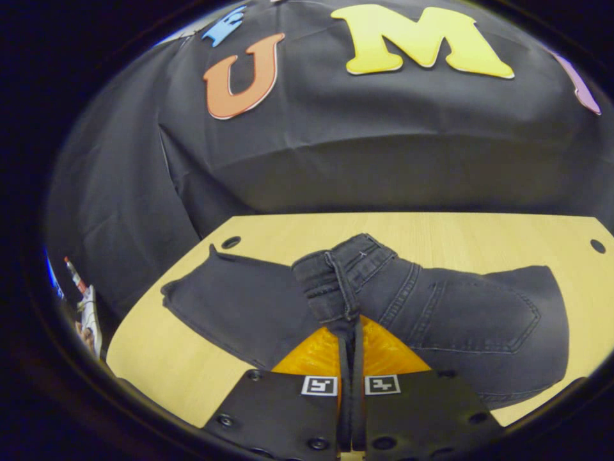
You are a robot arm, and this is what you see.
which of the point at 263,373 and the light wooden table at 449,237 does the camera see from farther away The light wooden table at 449,237 sits farther back.
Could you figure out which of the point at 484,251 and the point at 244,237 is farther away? The point at 244,237 is further.
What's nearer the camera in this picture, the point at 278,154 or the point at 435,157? The point at 435,157 is in front.
